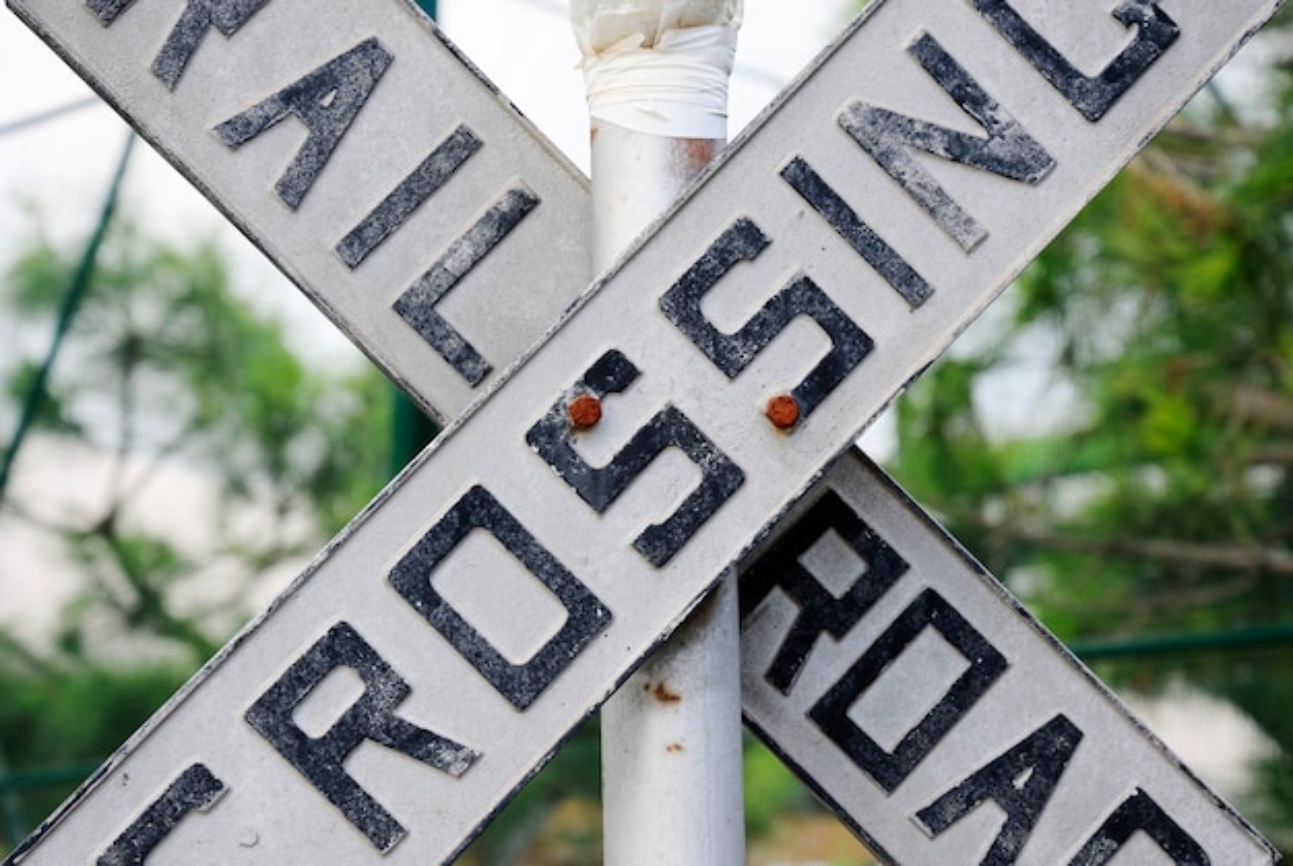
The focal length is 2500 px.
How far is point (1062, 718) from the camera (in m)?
2.144
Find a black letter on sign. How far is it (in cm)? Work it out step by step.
Pixel: (350, 730)
Edge pixels: (296, 662), (405, 831)
Size in the image = sqrt((405 - 296)^2 + (831 - 662)^2) = 201 px
Real size: about 16.0 cm
Depth = focal length * real size / size in the image = 2500 * 16.0 / 201 = 199.0 cm
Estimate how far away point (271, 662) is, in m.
1.987
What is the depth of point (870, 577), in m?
2.184
